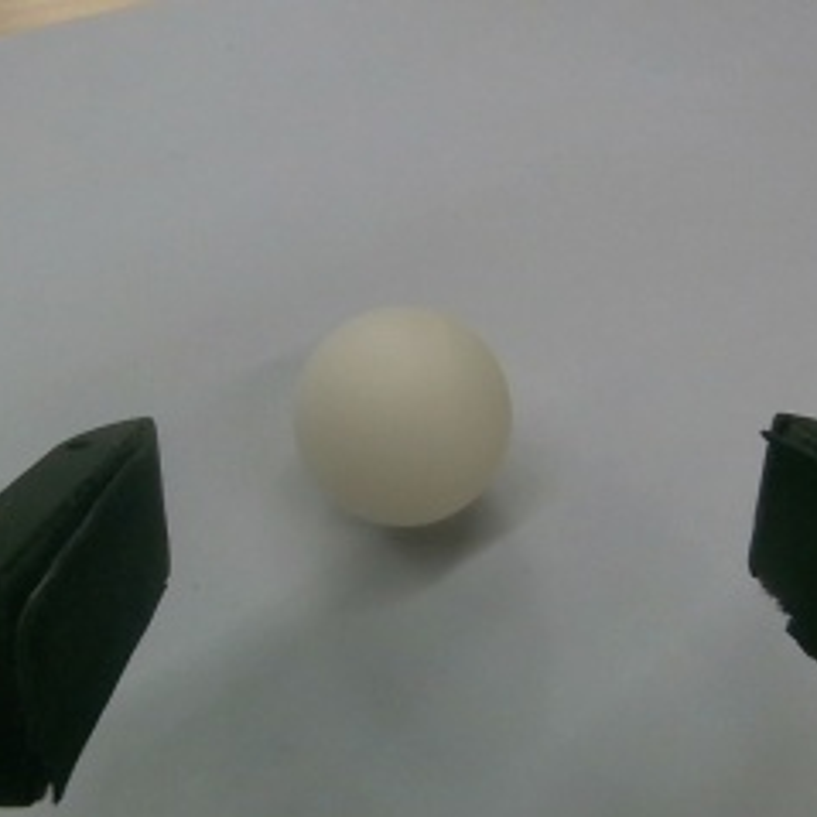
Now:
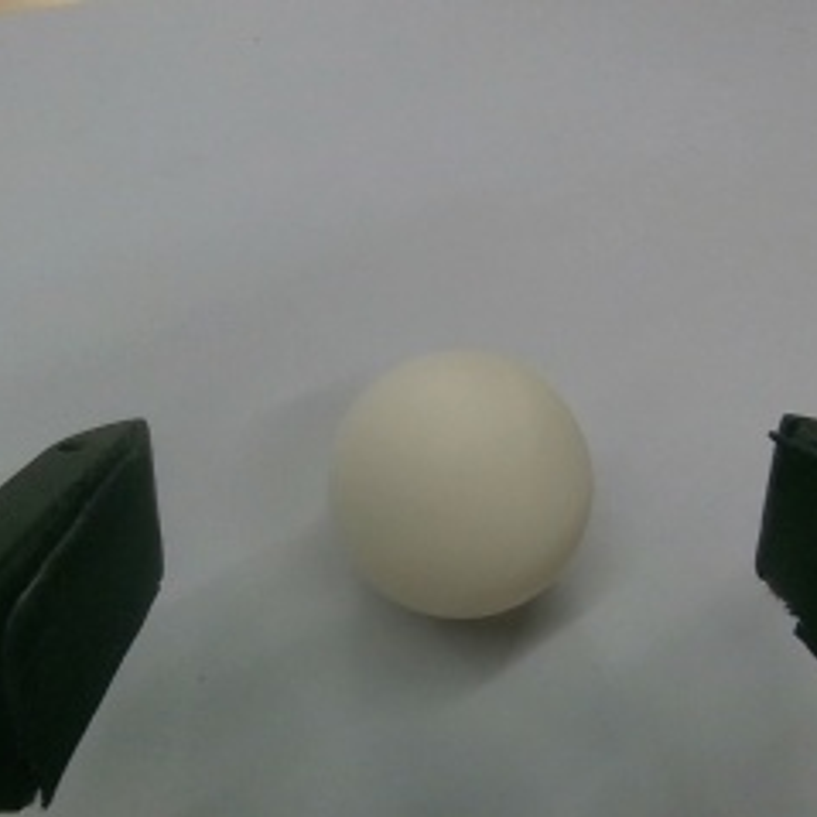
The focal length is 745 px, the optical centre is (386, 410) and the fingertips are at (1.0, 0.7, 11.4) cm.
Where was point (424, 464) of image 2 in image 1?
[371, 402]
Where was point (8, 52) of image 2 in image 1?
[6, 67]
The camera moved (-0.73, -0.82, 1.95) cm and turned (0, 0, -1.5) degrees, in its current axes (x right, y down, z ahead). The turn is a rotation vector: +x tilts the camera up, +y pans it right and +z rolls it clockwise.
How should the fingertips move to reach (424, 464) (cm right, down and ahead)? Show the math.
Same point in image 1: (371, 402)
Lens distortion: small
Without the rotation = (371, 402) rotated by (0, 0, 1.5) degrees = (371, 402)
Disparity in y = 402 − 464 = -62 px
Pixels from centre = 402 − 410 = -8 px
Depth = (focal length × move down − pixels from centre × move ahead) ÷ disparity = (745 × (-0.82) − (-8) × 1.95) ÷ (-62) = (-610.9 − (-15.6)) ÷ (-62) = -595.3 ÷ (-62) = 9.6 cm
Right of the camera = (x − centre x) × depth ÷ focal length = (424 − 386) × 9.6 ÷ 745 = 0.5 cm
Down from the camera = (y − centre y) × depth ÷ focal length = (464 − 410) × 9.6 ÷ 745 = 0.7 cm
Offset = (right, down, depth) − fingertips = (0.5, 0.7, 9.6) − (1.0, 0.7, 11.4) = (-0.5, 0.0, -1.8) cm
Between the fingers? yes
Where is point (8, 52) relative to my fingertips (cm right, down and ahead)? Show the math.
Same point in image 1: (6, 67)
Lens distortion: small
Without the rotation = (6, 67) rotated by (0, 0, 1.5) degrees = (15, 57)
Disparity in x = 15 − 8 = 7 px, too small to triangulate
Depth ≈ 20.0 cm
Right of the camera ≈ -10.3 cm
Down from the camera ≈ -9.7 cm
Offset = (right, down, depth) − fingertips = (-10.3, -9.7, 20.0) − (1.0, 0.7, 11.4) = (-11.3, -10.4, 8.6) cm
Between the fingers? no
